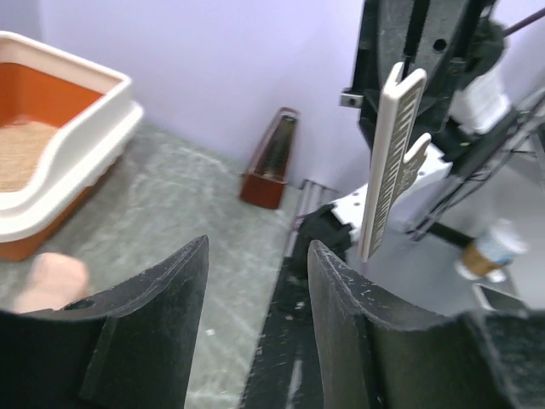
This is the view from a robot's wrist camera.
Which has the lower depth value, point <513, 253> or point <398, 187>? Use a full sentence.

Comparing point <513, 253> and point <398, 187>, the smaller distance from the camera belongs to point <398, 187>.

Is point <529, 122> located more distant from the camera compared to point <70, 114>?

No.

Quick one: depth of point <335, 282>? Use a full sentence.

The z-distance from the camera to point <335, 282> is 9.5 centimeters.

